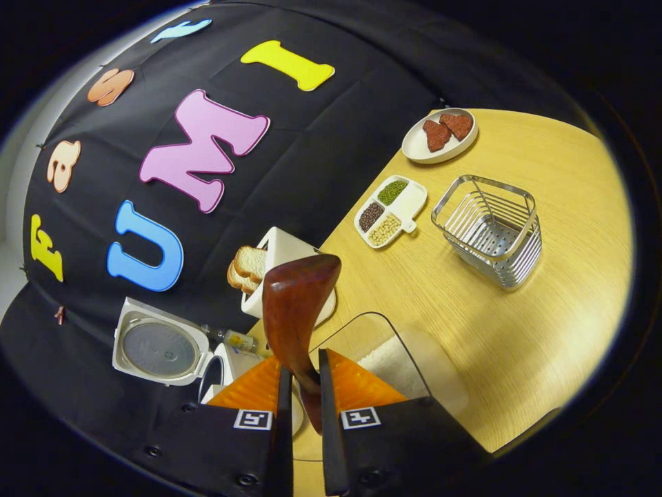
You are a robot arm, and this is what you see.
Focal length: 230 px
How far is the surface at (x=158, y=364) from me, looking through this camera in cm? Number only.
34.2
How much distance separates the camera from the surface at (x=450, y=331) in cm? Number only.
23.2
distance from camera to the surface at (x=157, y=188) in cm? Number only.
50.8
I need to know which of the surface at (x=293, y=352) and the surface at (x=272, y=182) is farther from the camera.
surface at (x=272, y=182)
